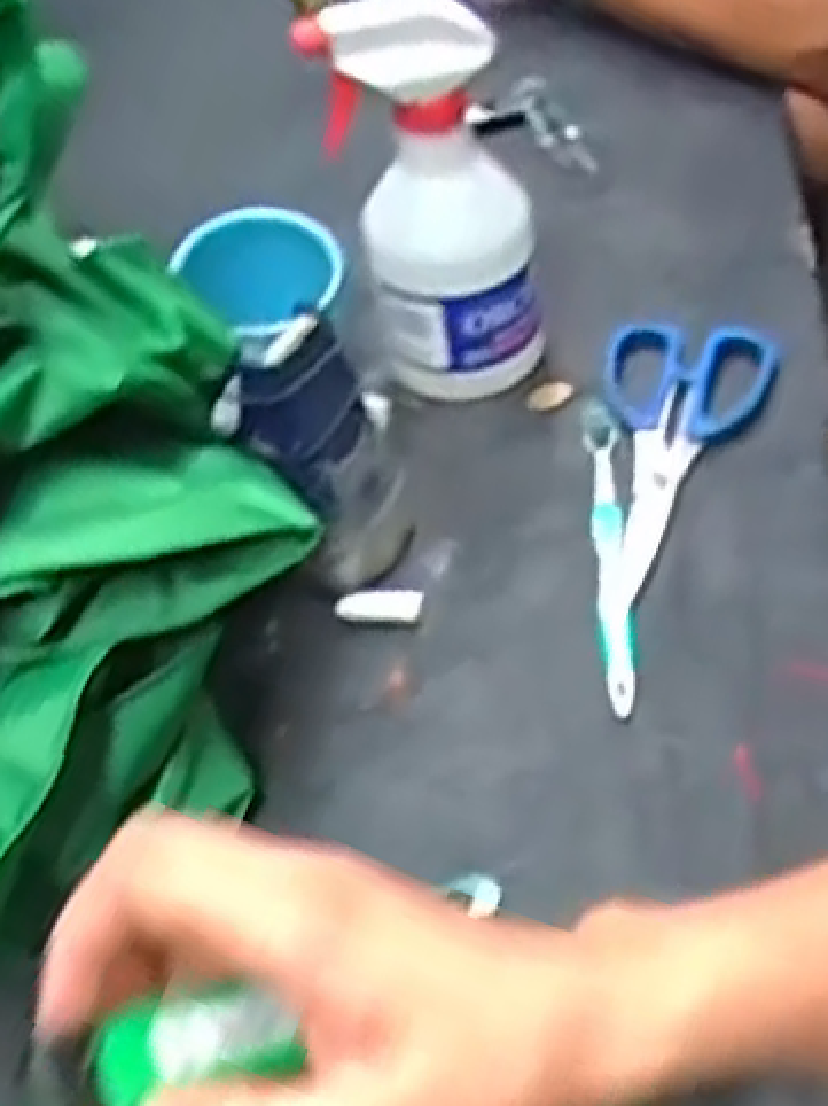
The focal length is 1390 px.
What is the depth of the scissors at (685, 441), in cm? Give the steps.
Opposite edges: (629, 325), (629, 608)
Physical span across the view ≈ 13.2 cm
Span in pixels = 608 − 325 = 283 px
Distance from the camera = focal length × physical span / span in pixels = 1390 × 13.2 / 283 = 64.8 cm
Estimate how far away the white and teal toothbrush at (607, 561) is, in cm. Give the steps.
Opposite edges: (601, 403), (617, 717)
Physical span across the view ≈ 13.8 cm
Span in pixels = √((617 − 601)² + (717 − 403)²) = 314 px
Distance from the camera = focal length × physical span / span in pixels = 1390 × 13.8 / 314 = 61.1 cm
